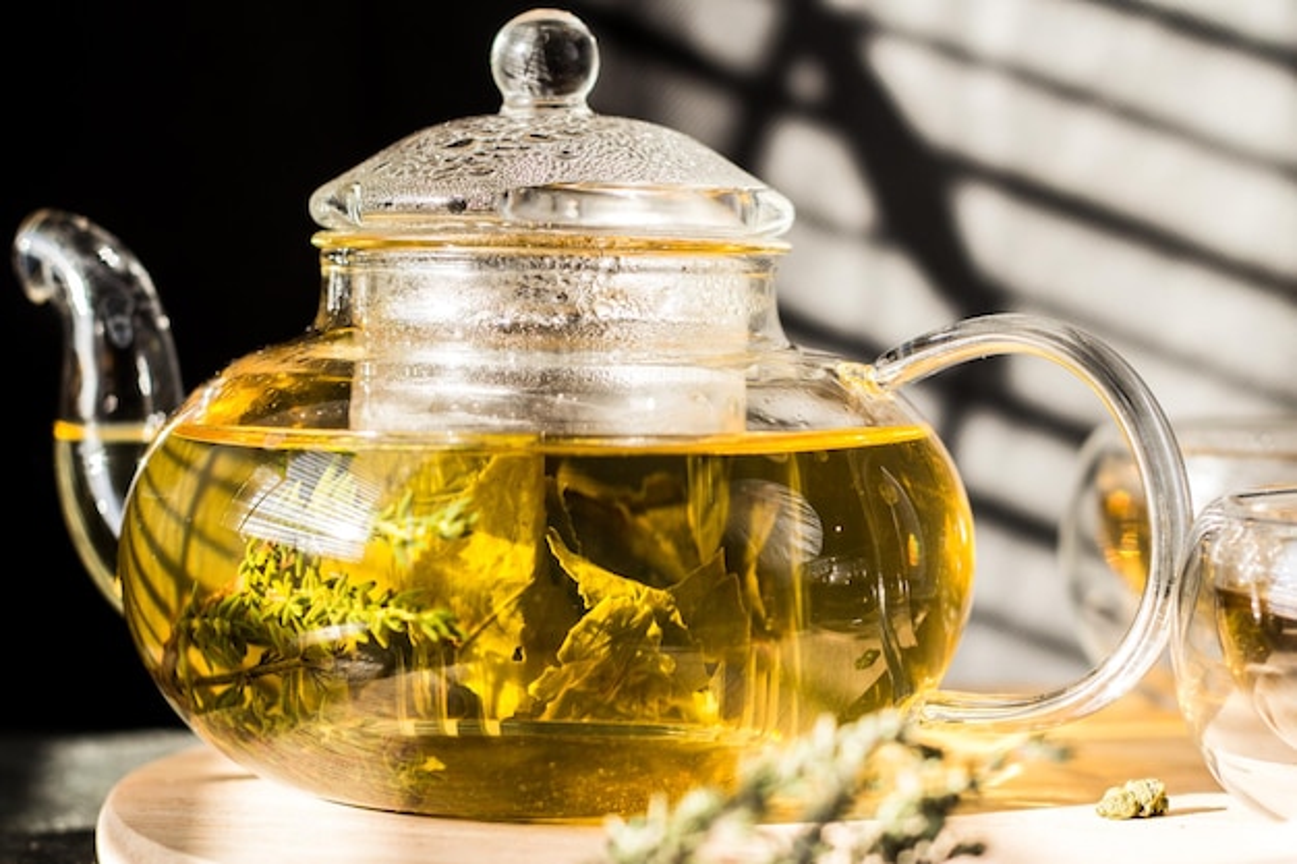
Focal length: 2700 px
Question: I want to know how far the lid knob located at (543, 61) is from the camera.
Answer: 48.0 cm

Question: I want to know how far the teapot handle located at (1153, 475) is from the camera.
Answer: 45.5 cm

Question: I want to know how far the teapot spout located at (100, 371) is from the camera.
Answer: 52.1 cm

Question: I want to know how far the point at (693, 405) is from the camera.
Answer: 43.8 cm

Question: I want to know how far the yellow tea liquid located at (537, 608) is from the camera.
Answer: 41.8 cm

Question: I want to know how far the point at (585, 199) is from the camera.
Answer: 44.1 cm

